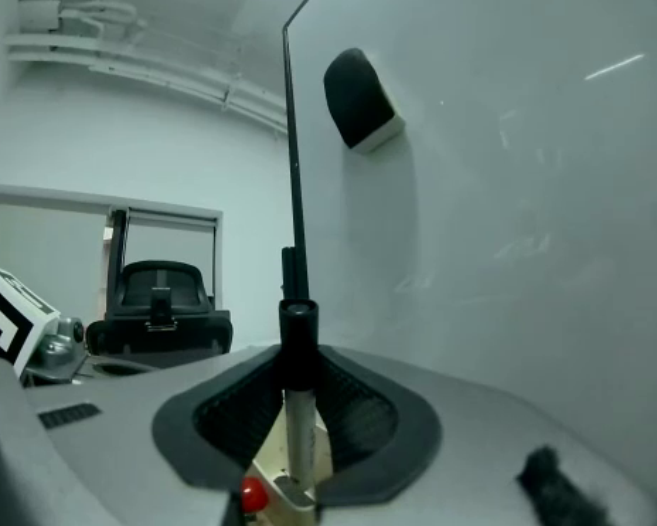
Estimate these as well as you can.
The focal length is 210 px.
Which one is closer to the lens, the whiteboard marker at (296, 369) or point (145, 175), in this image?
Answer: The whiteboard marker at (296, 369).
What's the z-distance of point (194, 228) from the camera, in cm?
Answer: Approximately 156.3 centimeters.
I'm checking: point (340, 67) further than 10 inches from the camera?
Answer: No
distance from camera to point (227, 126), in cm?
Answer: It's 169.2 centimeters away.
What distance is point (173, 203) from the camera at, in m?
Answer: Its depth is about 1.340 meters.
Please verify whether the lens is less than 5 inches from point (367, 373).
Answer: Yes
